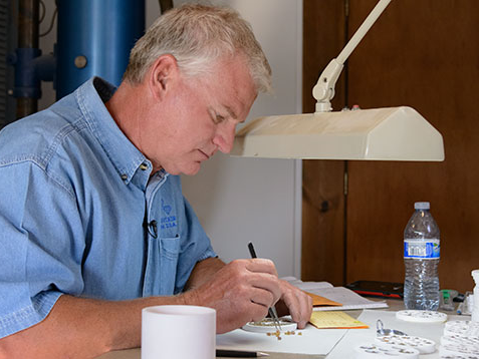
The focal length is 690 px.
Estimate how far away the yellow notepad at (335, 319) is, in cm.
144.9
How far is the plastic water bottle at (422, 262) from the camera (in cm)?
176.1
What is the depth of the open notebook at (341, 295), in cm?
174.2
